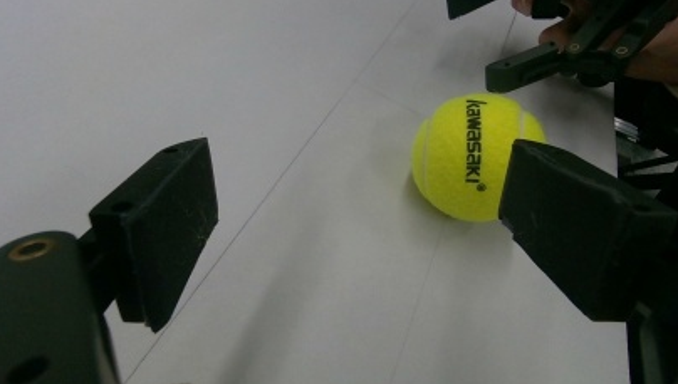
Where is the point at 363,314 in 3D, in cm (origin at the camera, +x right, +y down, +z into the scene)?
(1.1, 5.6, 16.8)

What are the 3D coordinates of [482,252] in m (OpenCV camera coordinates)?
(0.080, 0.034, 0.204)

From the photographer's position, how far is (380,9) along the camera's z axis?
328mm

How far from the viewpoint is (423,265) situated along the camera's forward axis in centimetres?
19.0

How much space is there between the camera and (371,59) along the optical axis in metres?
0.28

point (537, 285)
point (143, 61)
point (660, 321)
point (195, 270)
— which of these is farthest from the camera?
point (143, 61)

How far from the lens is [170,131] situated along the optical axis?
20.0 centimetres

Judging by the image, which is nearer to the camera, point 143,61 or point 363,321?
point 363,321

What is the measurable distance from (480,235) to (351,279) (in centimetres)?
8.4

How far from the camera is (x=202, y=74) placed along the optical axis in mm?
229

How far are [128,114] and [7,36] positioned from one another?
0.314 ft

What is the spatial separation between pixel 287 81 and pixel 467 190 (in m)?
0.14

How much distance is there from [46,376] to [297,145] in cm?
17.9

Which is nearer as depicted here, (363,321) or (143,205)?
(143,205)

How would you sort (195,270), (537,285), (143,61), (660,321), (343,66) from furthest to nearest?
(343,66)
(143,61)
(537,285)
(195,270)
(660,321)

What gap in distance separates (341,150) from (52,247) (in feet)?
0.56

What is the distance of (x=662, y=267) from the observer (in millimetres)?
68

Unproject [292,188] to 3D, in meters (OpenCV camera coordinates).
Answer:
(-0.025, -0.002, 0.198)

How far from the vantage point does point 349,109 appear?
0.24 metres

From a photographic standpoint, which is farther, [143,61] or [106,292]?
[143,61]

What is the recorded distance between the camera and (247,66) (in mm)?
244

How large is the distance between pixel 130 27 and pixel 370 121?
0.17 metres

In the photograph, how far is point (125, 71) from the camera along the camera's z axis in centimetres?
21.6
